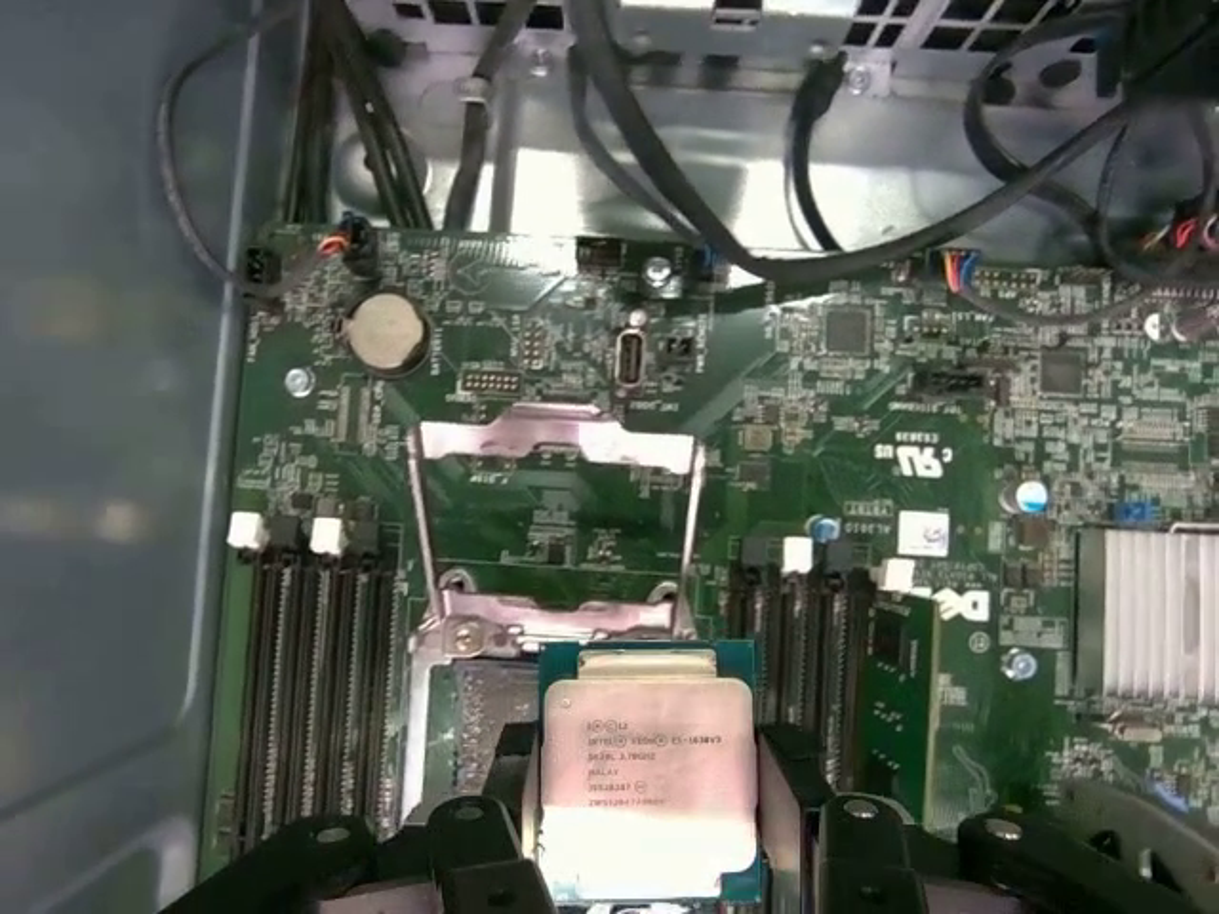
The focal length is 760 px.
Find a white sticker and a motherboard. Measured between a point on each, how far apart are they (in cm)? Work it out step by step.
White sticker: pixel (920, 528), depth ≈ 19.9 cm
Motherboard: pixel (515, 446), depth ≈ 20.1 cm
Difference across the image ≈ 10.9 cm
Depth difference = 20.1 - 19.9 = 0.2 cm
Straight-line distance = √(difference across the image² + depth difference²) = √(10.9² + 0.2²) = 10.9 cm
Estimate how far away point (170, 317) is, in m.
0.175
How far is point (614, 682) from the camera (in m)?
0.157
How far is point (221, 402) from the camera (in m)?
0.199
